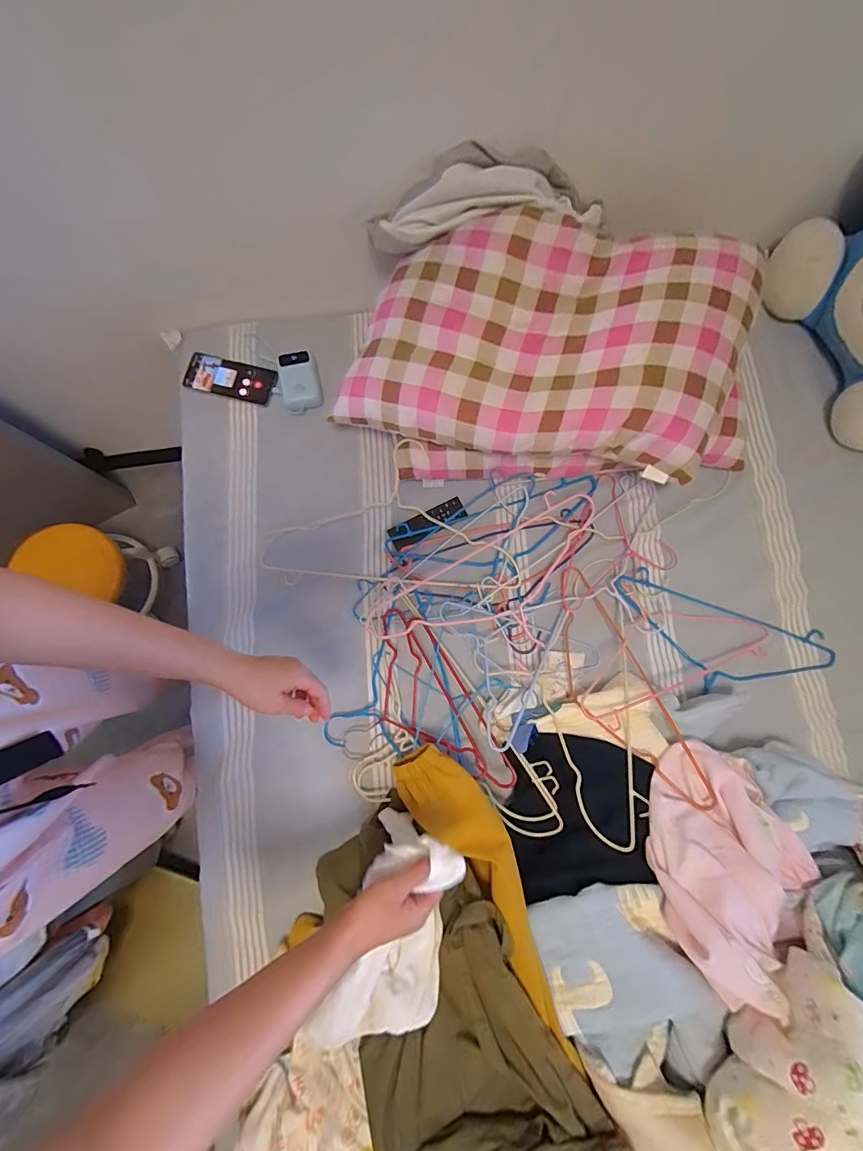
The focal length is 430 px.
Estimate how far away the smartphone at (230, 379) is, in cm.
83.3
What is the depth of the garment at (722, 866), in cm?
56.2
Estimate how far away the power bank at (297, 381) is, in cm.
81.6
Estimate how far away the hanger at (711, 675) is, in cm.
73.9
